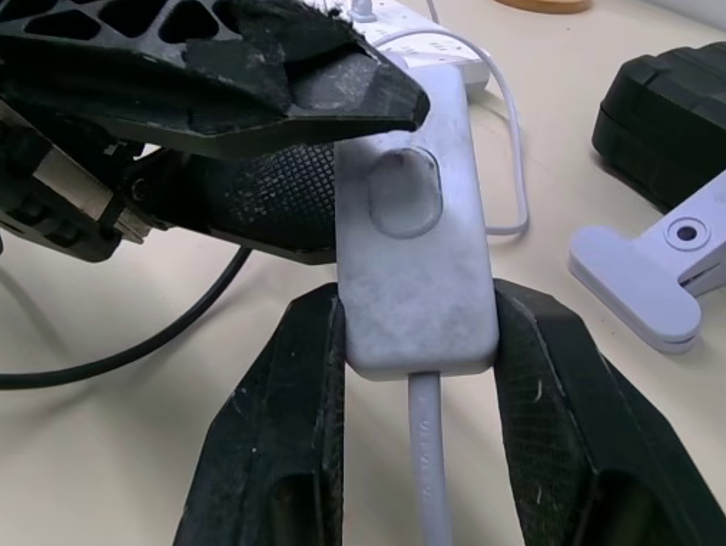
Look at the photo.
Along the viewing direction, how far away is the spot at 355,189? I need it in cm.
9.7
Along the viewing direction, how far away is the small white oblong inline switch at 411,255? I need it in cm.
9.3
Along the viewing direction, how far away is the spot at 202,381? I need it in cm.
22.5
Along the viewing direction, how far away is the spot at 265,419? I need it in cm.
6.6
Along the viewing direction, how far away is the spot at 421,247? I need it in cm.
9.4
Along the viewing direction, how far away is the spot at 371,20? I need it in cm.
45.7
